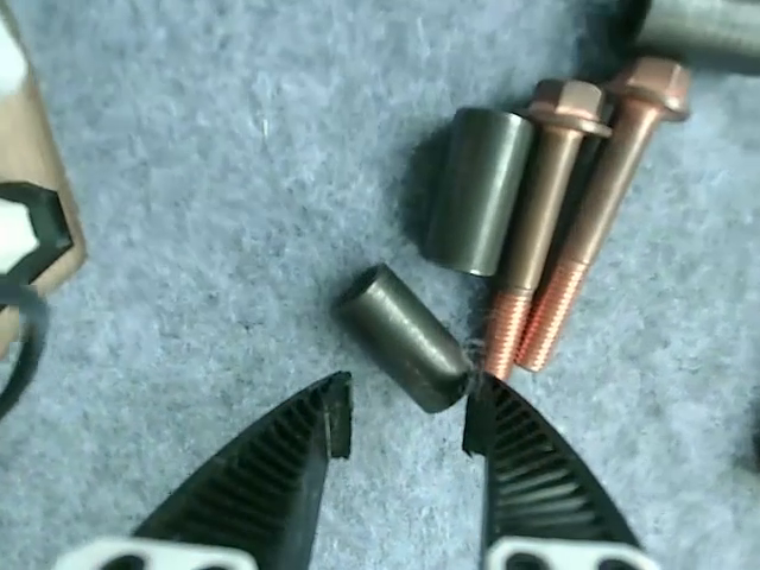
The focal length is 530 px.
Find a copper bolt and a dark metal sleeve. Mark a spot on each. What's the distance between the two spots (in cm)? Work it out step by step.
Copper bolt: pixel (653, 88), depth: about 11.1 cm
Dark metal sleeve: pixel (489, 147), depth: about 11.1 cm
Gap in the image plane: about 3.6 cm
Depth gap = 11.1 - 11.1 = 0.0 cm
Distance = sqrt(gap in the image plane^2 + depth gap^2) = sqrt(3.6^2 + 0.0^2) = 3.6 cm
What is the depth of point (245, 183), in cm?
12.5
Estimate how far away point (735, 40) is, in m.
0.11
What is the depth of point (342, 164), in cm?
12.5
